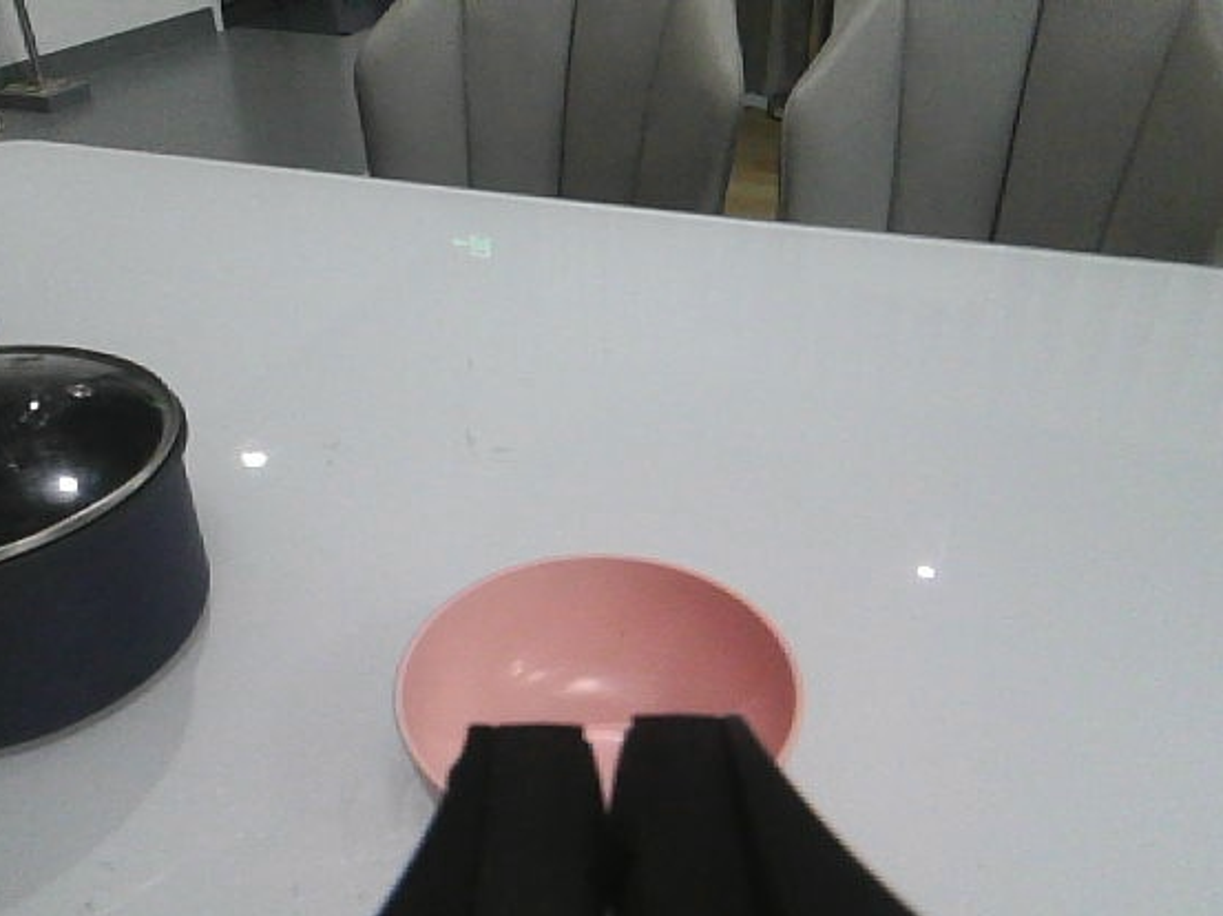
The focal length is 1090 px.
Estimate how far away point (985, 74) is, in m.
1.178
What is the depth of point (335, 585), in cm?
49.3
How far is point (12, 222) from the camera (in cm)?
88.2
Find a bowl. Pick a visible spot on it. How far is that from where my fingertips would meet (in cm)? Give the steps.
Where the fingertips would meet: at (610, 803), depth: about 11.7 cm
Bowl: at (600, 653), depth: about 40.9 cm
Ahead = object depth - fingertip depth = 40.9 - 11.7 = 29.2 cm
Right of the fingertips: about 0.4 cm
Down from the fingertips: about 2.4 cm
Straight-line distance = sqrt(ahead^2 + right^2 + down^2) = sqrt(29.2^2 + 0.4^2 + 2.4^2) = 29.3 cm
